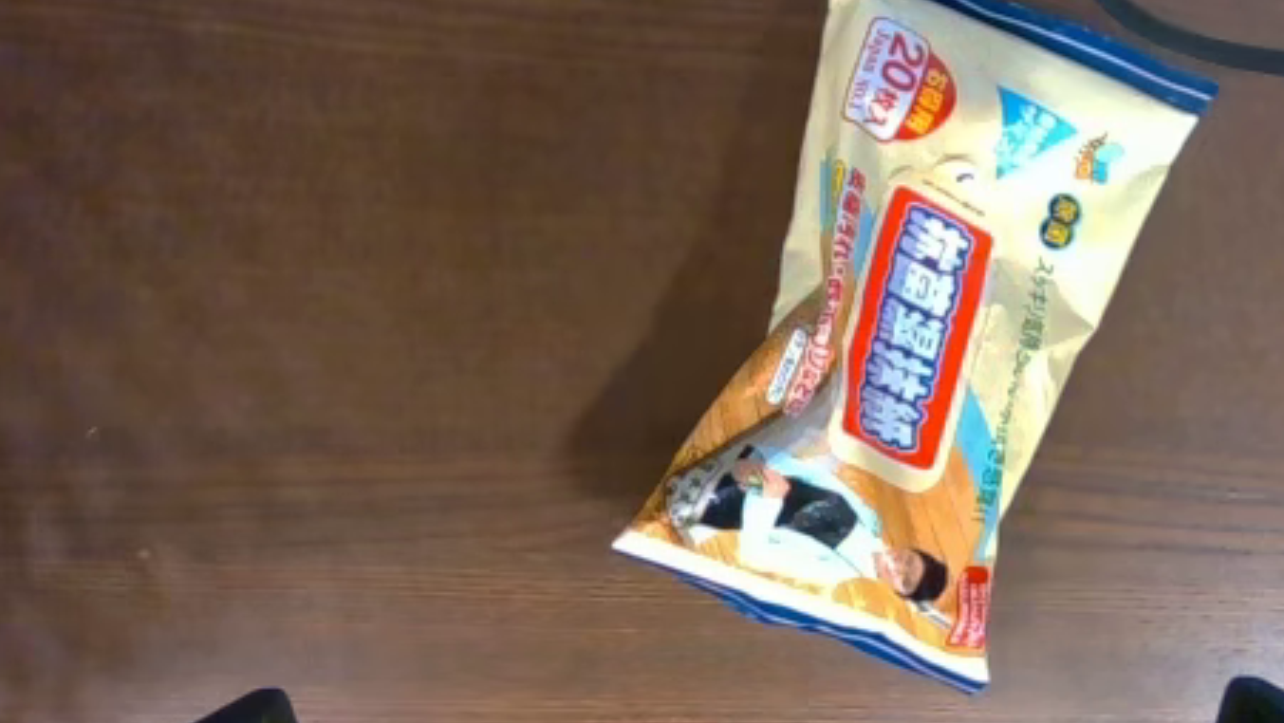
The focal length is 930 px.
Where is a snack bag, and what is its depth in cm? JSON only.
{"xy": [1000, 126], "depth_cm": 30.3}
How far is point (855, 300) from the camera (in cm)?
28.9
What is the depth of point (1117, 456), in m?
0.345
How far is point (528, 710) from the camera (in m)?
0.335
